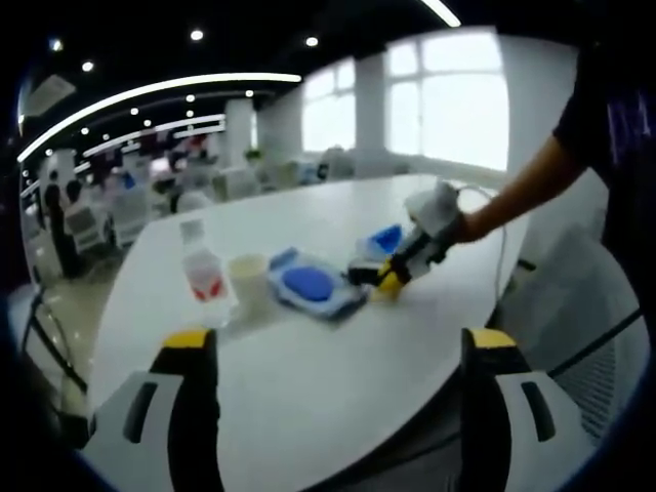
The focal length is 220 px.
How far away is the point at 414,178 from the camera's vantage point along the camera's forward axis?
68.60 inches

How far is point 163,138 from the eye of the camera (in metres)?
2.069

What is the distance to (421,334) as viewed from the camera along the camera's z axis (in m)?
0.283

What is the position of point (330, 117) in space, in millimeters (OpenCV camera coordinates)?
(-104, -2215, 3480)

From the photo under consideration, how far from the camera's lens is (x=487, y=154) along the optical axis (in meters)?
1.762

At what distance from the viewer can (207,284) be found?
254 millimetres

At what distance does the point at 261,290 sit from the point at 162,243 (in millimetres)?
557

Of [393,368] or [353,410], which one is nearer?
[353,410]

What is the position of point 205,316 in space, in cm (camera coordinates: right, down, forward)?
(-20.3, 11.7, 27.9)

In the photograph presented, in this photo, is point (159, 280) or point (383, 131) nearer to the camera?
point (159, 280)

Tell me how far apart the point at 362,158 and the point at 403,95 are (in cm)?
151.8

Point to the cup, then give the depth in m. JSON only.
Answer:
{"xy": [248, 279], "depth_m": 0.290}

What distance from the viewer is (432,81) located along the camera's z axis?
6.257ft

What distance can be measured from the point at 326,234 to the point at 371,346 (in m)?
0.405

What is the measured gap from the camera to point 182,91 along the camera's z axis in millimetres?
3022

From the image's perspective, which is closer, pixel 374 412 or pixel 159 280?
pixel 374 412

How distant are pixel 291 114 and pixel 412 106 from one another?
3.114 metres

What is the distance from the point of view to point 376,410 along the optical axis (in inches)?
7.14
